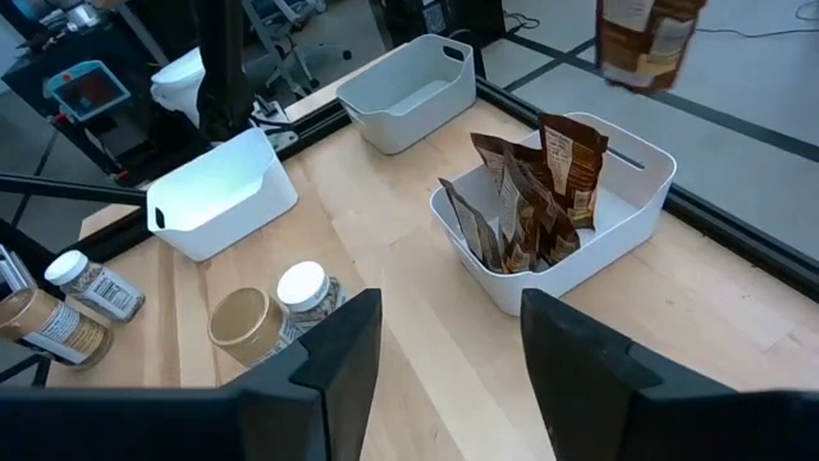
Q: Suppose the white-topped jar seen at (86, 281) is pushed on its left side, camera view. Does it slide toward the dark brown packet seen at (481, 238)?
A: Yes
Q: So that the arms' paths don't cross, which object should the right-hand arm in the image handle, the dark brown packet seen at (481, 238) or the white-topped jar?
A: The dark brown packet
